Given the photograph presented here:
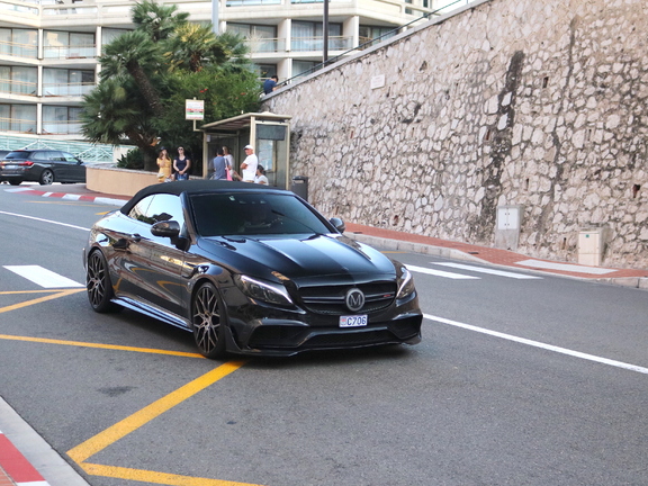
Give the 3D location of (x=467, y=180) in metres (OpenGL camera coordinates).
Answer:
(3.40, 1.48, -21.30)

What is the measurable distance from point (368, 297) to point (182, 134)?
27.6m

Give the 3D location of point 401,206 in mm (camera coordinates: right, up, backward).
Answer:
(2067, 981, -24084)

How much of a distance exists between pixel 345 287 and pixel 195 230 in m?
1.72

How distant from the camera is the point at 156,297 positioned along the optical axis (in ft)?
27.0

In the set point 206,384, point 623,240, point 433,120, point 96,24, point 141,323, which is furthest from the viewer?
point 96,24

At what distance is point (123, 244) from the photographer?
9.00 metres

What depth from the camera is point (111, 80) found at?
3535cm

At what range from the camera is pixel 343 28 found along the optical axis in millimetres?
61588

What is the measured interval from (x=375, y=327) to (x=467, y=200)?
1452cm

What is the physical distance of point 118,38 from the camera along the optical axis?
116ft

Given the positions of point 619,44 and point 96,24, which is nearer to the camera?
point 619,44

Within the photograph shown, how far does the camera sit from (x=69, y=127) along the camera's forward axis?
223 feet

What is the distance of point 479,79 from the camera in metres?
21.4

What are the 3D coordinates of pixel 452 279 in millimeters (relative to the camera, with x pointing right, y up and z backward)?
(1934, -549, -13475)

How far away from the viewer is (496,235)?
19825 millimetres

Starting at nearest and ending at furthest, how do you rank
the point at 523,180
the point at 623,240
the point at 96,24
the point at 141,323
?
the point at 141,323, the point at 623,240, the point at 523,180, the point at 96,24

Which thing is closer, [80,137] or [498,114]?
[498,114]

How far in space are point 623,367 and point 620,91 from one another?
10679 mm

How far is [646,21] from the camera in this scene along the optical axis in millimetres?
16393

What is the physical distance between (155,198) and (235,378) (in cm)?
295

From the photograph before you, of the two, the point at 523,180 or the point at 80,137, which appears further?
the point at 80,137

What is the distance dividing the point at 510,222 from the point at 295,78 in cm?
1513
